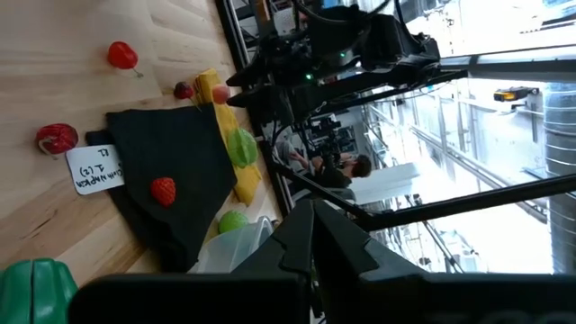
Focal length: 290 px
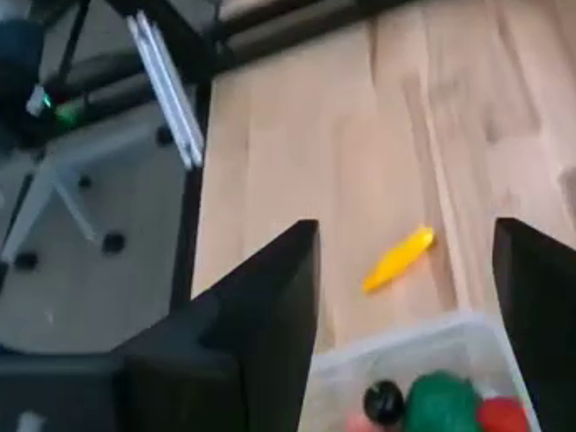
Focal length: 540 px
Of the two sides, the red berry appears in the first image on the left.
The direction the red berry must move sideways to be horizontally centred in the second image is left.
